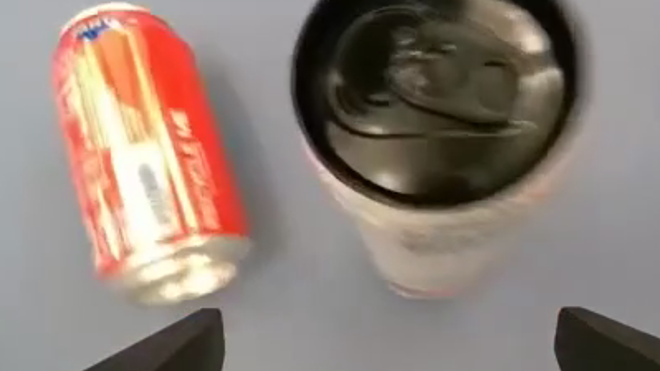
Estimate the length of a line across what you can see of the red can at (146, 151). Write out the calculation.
Actual span ≈ 12.4 cm
Edge pixels: (109, 3), (184, 299)
Span in pixels = √((184 - 109)² + (299 - 3)²) = 305 px
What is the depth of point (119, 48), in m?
0.21
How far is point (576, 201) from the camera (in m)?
0.24
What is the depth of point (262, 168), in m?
0.26
